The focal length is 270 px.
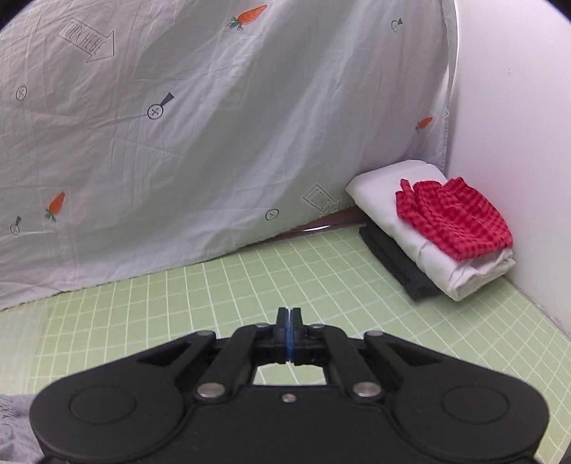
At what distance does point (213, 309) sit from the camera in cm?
40.0

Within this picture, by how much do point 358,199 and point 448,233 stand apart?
223 millimetres

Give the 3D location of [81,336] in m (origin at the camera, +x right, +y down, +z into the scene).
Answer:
(-0.349, 0.148, 0.324)

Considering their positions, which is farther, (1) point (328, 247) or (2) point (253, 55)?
(1) point (328, 247)

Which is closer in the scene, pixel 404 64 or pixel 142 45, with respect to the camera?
pixel 142 45

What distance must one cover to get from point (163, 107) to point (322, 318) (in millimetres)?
418

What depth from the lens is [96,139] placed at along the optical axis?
0.333 m

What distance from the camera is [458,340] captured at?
0.334 metres

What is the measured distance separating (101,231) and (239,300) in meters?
0.305

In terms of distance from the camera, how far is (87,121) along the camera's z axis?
309 millimetres

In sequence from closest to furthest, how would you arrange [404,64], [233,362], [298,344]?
[233,362] < [298,344] < [404,64]

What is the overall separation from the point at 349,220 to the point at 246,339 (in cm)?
56.3

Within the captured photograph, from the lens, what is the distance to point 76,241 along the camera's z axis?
15.96 inches

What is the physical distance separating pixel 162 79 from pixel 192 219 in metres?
0.261

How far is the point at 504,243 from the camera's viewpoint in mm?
344

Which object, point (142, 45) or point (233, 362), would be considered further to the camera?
point (142, 45)

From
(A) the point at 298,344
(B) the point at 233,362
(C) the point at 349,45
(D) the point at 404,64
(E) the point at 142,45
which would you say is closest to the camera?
(B) the point at 233,362

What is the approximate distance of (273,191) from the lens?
475mm

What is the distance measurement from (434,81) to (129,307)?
780mm

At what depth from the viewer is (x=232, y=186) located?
462mm

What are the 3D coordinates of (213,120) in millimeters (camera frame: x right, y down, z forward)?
(-125, -205, 385)

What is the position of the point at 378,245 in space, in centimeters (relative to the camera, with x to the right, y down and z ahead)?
(17.3, -0.5, 51.0)

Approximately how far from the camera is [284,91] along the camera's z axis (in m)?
0.396
